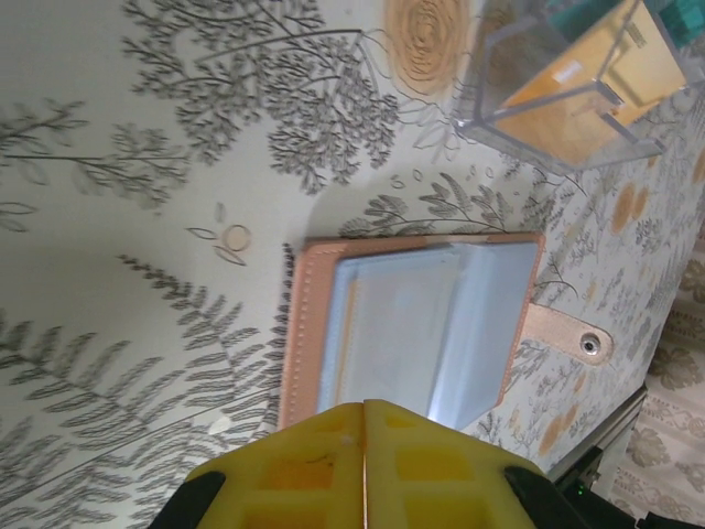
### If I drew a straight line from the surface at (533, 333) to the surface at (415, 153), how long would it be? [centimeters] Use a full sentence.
The 3D distance between the surface at (533, 333) and the surface at (415, 153) comes to 14.9 cm.

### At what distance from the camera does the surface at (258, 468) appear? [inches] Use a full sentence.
Measured from the camera, the surface at (258, 468) is 2.6 in away.

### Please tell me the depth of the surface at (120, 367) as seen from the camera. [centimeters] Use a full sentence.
The camera is separated from the surface at (120, 367) by 10.3 cm.

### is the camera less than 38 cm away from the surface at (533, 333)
yes

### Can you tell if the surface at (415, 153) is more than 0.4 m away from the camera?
no

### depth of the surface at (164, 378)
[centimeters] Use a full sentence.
The distance between the lens and the surface at (164, 378) is 11.2 cm.

